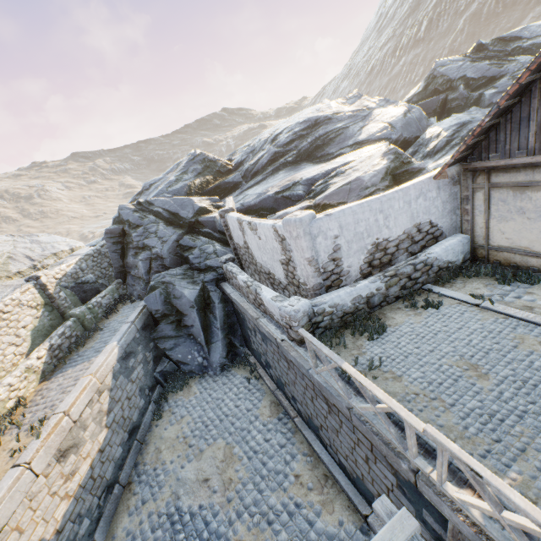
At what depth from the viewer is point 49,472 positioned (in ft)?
22.6

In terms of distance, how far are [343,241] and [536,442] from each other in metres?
5.09

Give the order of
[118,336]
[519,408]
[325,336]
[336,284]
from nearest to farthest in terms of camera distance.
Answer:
[519,408] < [325,336] < [336,284] < [118,336]

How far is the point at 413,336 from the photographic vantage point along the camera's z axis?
6.47 meters

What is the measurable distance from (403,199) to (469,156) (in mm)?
1755

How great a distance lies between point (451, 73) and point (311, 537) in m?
27.9

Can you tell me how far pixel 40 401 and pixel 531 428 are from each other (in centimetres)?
1249

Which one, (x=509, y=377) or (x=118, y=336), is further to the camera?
(x=118, y=336)

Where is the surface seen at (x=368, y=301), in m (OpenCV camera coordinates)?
(2.76, 0.86, 7.57)

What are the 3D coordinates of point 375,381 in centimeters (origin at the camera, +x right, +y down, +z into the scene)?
(221, 234, 569)

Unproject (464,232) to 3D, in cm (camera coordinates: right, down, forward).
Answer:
(580, -112, 809)

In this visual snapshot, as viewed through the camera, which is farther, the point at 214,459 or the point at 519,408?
the point at 214,459

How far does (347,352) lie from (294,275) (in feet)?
8.57

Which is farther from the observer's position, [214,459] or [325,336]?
[214,459]

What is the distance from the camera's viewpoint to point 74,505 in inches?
286

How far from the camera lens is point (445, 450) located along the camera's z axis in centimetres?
324

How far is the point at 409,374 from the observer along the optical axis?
559cm

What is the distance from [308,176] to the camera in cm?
1562

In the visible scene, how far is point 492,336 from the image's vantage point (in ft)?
19.1

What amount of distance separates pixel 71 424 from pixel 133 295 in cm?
836

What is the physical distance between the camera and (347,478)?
22.5ft

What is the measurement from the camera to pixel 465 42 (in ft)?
210

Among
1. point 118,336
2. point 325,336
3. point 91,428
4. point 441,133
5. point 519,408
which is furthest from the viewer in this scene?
point 441,133
